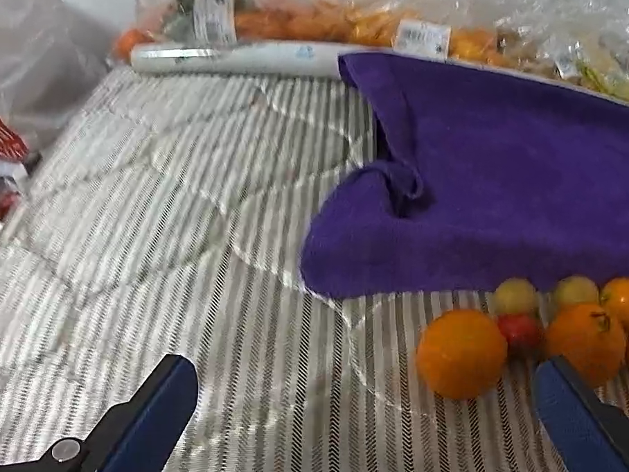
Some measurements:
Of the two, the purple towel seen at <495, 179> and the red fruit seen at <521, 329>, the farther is the purple towel.
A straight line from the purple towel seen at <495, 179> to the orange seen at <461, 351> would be 6.2 inches long.
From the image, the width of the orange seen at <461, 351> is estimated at 1.6 inches.
